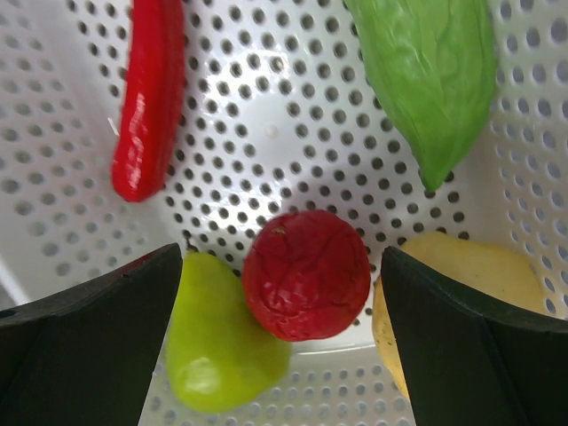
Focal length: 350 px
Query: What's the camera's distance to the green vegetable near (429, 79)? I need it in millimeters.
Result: I'd say 127 mm.
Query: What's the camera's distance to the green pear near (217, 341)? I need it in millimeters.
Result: I'd say 175 mm.
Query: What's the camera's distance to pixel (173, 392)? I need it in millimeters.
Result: I'd say 188 mm.
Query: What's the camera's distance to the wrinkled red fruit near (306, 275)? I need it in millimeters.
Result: I'd say 150 mm.
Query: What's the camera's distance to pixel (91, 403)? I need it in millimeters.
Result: I'd say 86 mm.
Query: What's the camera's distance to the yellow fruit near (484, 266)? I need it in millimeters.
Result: I'd say 145 mm.
